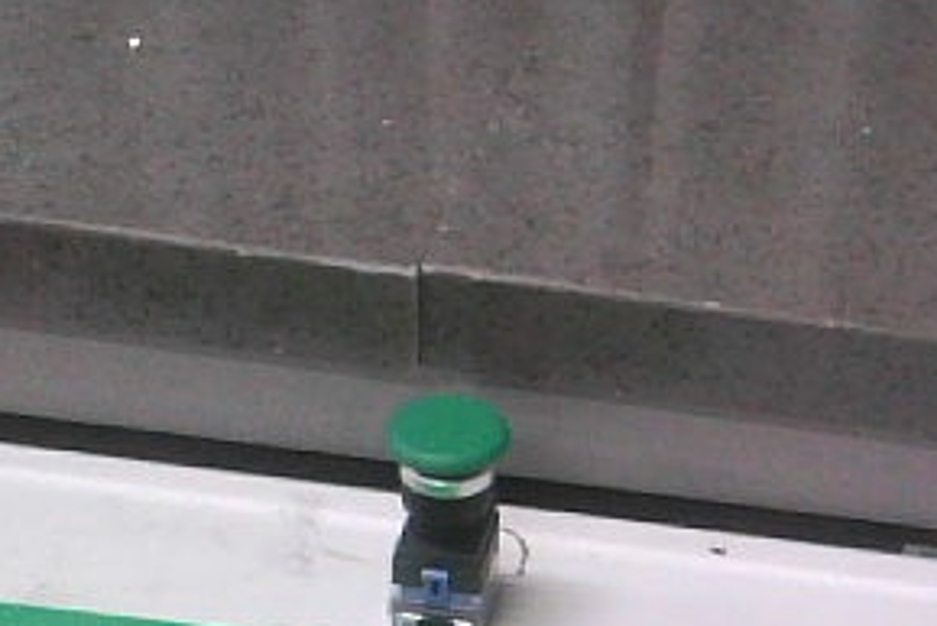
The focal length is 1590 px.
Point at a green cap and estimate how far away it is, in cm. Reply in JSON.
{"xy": [442, 436], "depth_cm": 48.3}
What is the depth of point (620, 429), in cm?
56.7
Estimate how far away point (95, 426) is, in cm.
58.6
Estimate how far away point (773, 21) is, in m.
0.750
